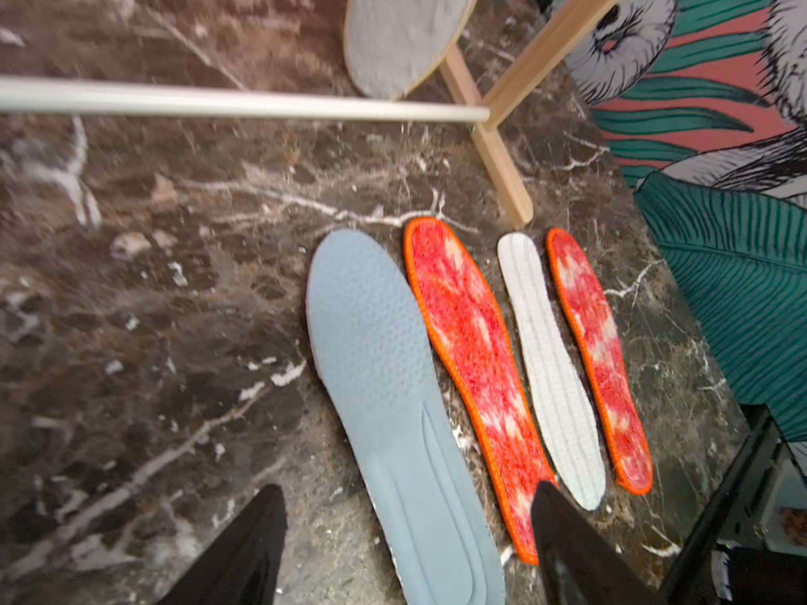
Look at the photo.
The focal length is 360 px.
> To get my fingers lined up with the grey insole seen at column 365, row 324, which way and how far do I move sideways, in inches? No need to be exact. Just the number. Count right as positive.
-1
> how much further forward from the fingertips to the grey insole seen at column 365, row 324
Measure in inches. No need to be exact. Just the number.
5
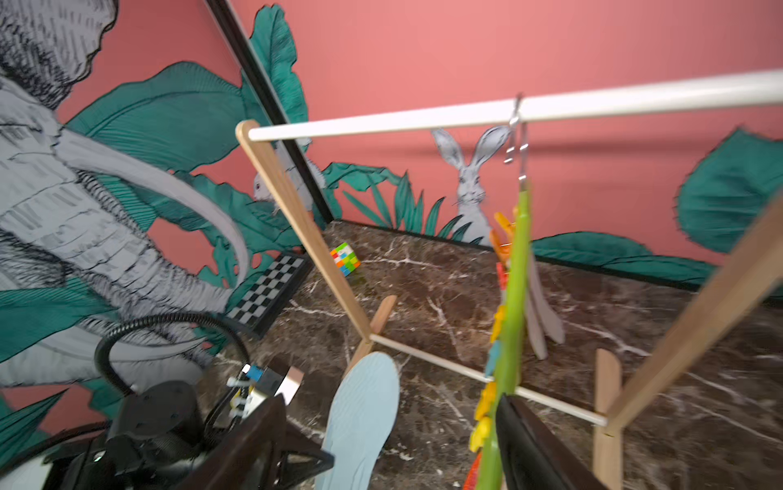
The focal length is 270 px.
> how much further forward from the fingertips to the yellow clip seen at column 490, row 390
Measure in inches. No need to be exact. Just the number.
2
